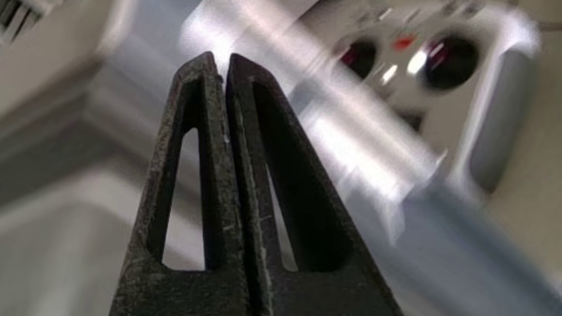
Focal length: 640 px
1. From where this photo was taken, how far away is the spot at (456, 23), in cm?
47.1 centimeters
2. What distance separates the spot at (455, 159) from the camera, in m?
0.432 meters
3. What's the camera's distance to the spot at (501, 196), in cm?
44.8 centimeters
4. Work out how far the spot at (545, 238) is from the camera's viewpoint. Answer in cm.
41.2 centimeters
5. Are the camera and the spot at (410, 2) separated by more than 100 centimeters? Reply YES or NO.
NO
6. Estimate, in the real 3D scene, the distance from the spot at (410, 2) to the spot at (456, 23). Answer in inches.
5.7 inches
